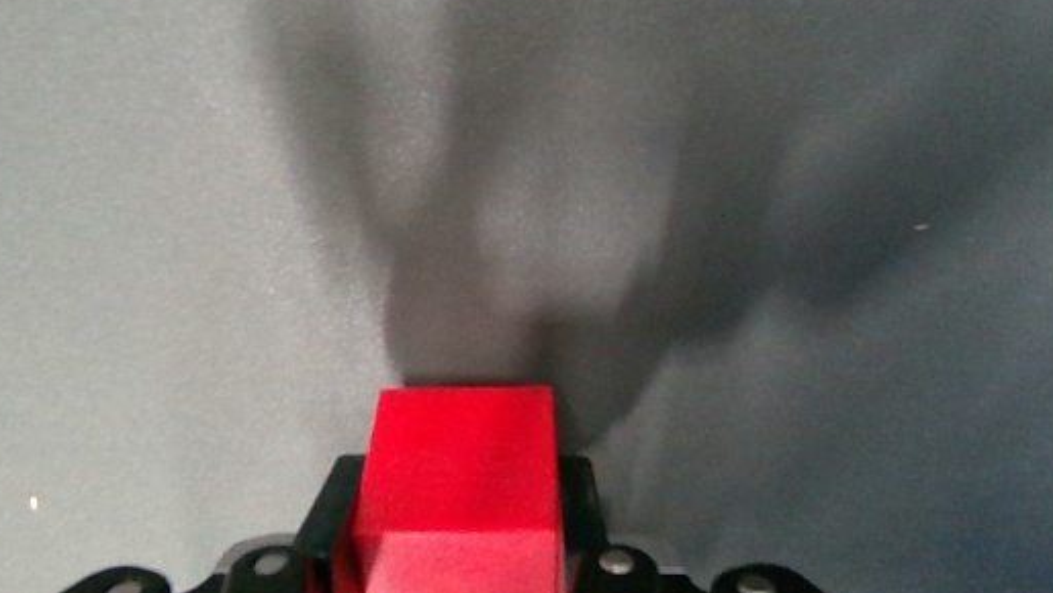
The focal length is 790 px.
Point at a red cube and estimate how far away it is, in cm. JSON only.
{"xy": [459, 536], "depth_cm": 12.9}
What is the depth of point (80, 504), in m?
0.197
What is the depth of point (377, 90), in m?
0.136
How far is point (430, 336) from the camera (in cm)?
16.2
